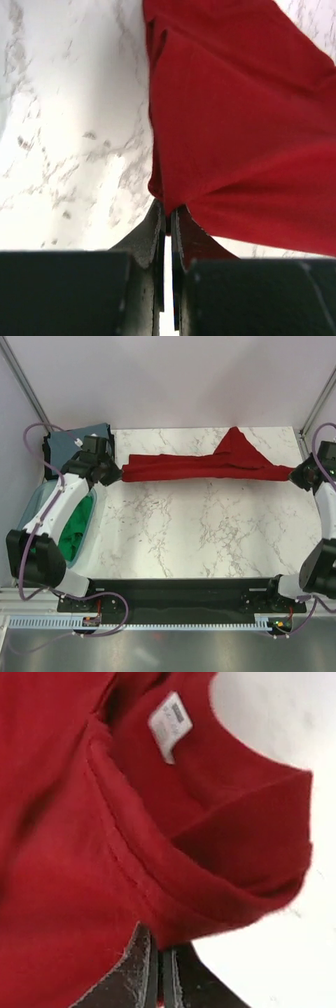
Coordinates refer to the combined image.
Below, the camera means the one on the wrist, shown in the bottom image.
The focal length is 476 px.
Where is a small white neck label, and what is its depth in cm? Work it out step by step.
Location: (171, 724)
Opposite edges: (154, 736), (189, 719)
Apparent size = √((189 − 154)² + (736 − 719)²) = 39 px
True size ≈ 2.3 cm
Depth = focal length × true size / apparent size = 476 × 2.3 / 39 = 28.1 cm
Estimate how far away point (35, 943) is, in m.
0.32
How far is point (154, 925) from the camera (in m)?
0.14
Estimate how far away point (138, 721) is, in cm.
28.9
